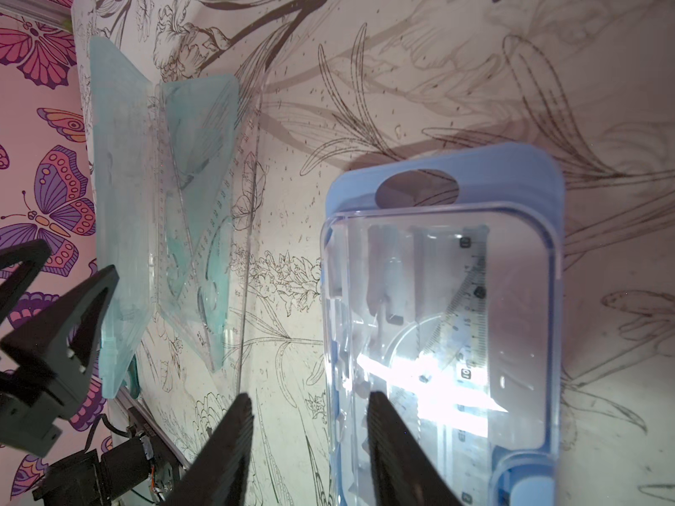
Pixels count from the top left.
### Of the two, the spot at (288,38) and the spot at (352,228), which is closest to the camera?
The spot at (352,228)

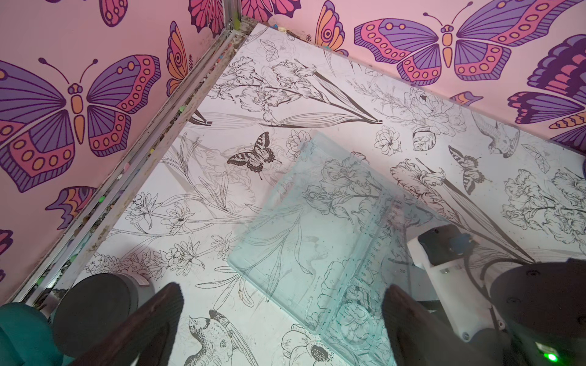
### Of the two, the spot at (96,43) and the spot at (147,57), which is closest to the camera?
The spot at (96,43)

